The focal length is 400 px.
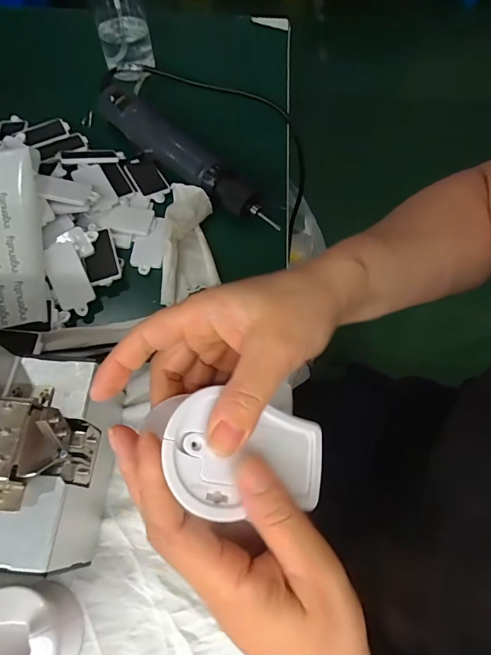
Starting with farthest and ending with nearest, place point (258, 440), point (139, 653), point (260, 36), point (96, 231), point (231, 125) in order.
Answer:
point (260, 36), point (231, 125), point (96, 231), point (139, 653), point (258, 440)

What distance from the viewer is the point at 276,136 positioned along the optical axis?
475mm

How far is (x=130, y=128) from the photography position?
43.7cm

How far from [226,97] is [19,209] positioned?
28.2cm

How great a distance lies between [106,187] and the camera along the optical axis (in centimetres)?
41.4

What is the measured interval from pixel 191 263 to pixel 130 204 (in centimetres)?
9.8

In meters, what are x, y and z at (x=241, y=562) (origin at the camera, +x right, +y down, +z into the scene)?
(-0.002, 0.106, 0.181)

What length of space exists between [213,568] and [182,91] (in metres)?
0.51

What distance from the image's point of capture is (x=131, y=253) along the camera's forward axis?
40.0 cm

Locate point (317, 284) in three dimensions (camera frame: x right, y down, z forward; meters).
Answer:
(0.041, -0.025, 0.229)

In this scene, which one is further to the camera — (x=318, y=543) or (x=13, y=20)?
(x=13, y=20)

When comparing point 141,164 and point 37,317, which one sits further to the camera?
point 141,164

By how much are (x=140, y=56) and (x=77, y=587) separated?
0.60m

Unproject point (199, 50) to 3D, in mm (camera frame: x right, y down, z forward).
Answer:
(-72, -432, 623)

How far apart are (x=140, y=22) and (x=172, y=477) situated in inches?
21.67

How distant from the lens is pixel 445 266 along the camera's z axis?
294 mm

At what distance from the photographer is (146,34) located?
49.6 centimetres

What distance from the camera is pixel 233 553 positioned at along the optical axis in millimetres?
183

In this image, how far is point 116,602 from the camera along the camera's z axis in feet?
0.90

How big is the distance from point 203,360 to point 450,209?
21.5cm

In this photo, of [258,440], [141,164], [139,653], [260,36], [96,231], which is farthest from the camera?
[260,36]

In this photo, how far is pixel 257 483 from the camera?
7.51 inches

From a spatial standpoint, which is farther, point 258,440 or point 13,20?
point 13,20
